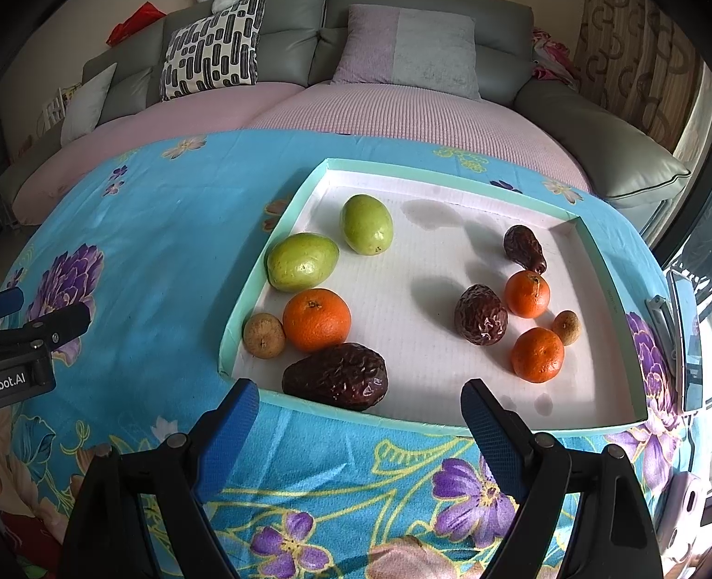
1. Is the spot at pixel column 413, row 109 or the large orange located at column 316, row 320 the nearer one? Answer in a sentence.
Weighing the spot at pixel column 413, row 109 against the large orange located at column 316, row 320 for camera distance, the nearer is the large orange located at column 316, row 320.
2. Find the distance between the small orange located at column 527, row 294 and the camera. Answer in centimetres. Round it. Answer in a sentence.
The small orange located at column 527, row 294 is at a depth of 17 centimetres.
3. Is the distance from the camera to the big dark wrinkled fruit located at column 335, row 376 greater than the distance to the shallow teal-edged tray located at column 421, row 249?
No.
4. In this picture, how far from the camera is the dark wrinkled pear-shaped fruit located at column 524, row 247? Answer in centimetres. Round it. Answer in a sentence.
From the viewpoint of this photo, the dark wrinkled pear-shaped fruit located at column 524, row 247 is 20 centimetres away.
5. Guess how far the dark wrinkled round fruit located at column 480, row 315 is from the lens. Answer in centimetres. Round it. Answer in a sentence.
In this image, the depth of the dark wrinkled round fruit located at column 480, row 315 is roughly 15 centimetres.
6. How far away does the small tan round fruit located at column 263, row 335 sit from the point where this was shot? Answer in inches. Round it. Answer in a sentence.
The small tan round fruit located at column 263, row 335 has a depth from the camera of 6 inches.
